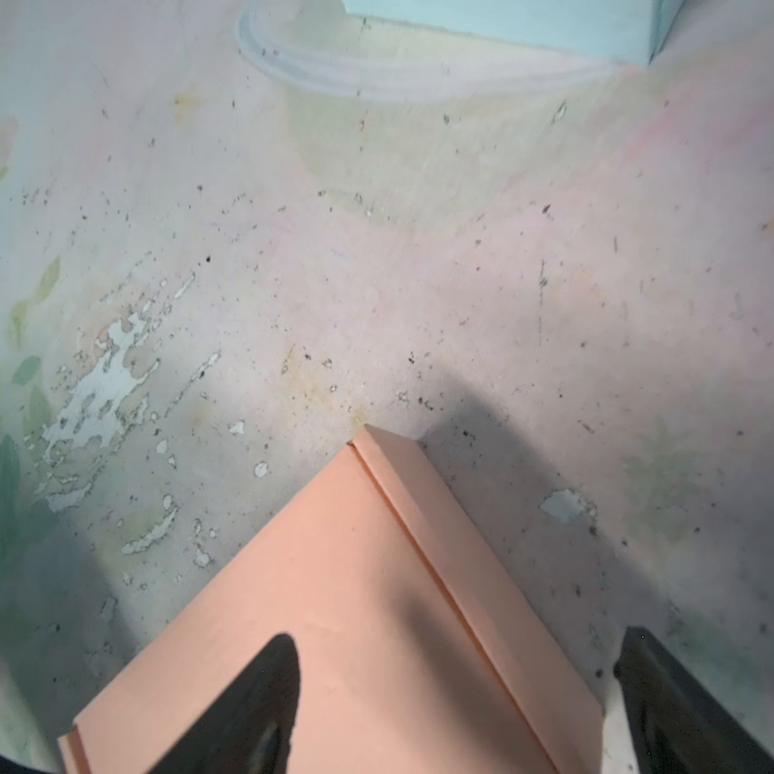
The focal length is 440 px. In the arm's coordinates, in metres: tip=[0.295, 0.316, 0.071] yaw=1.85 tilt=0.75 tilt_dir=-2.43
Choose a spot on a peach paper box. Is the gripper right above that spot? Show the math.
Peach paper box: pixel (440, 681)
Spot straight below the gripper: (473, 632)
Error right in the picture ≈ -0.009 m
Error up in the picture ≈ -0.011 m
Picture right, in the arm's axes = (cos(yaw), sin(yaw)) = (cos(1.85), sin(1.85)) = (-0.276, 0.961)
Picture up, in the arm's axes = (-sin(yaw), cos(yaw)) = (-0.961, -0.276)
Move = error right · picture right + error up · picture up = -0.009 · (-0.276, 0.961) + (-0.011) · (-0.961, -0.276) = (0.013, -0.006) m
New position = tip + move = (0.295, 0.316) + (0.013, -0.006) = (0.308, 0.310) m
Distance to move = √(0.013² + (-0.006)²) = 0.014 m
Lined up (within 0.02 m)? 0.014 < 0.02, so yes
